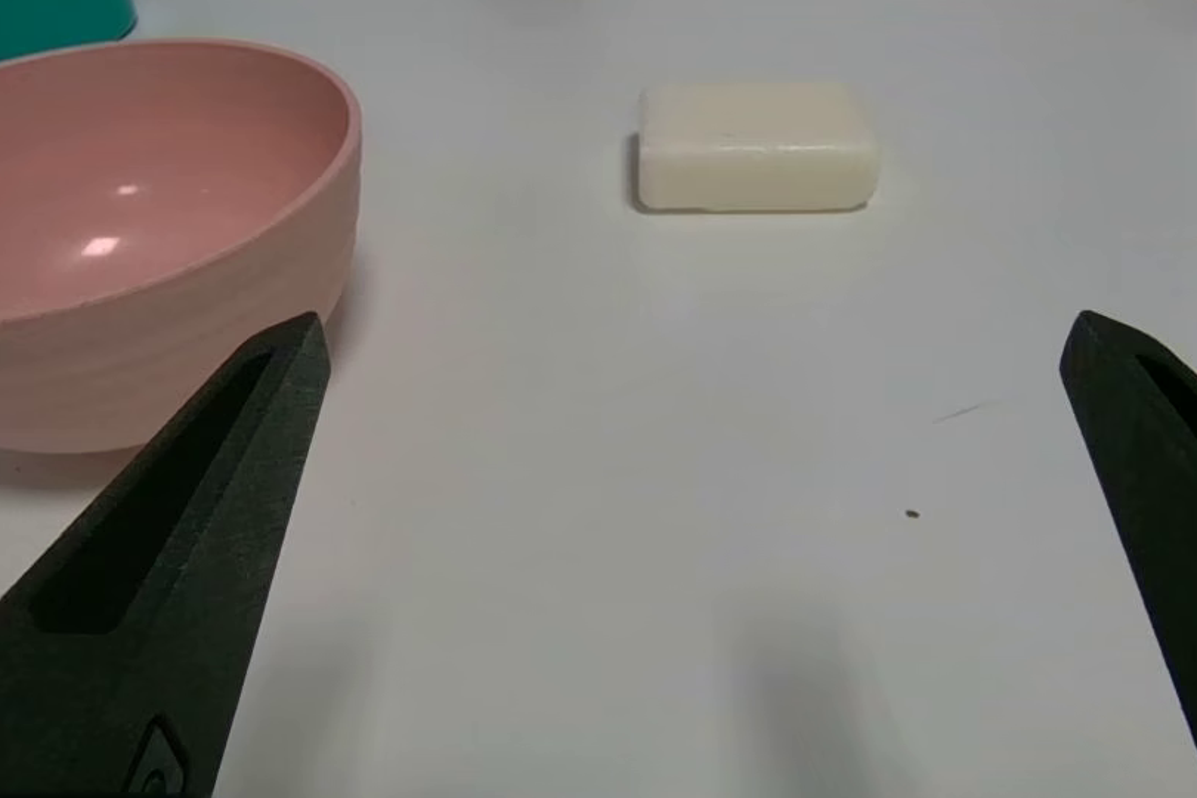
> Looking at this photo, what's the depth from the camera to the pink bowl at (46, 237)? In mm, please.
305 millimetres
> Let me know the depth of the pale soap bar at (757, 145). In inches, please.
13.4 inches
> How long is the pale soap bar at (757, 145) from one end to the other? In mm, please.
86 millimetres
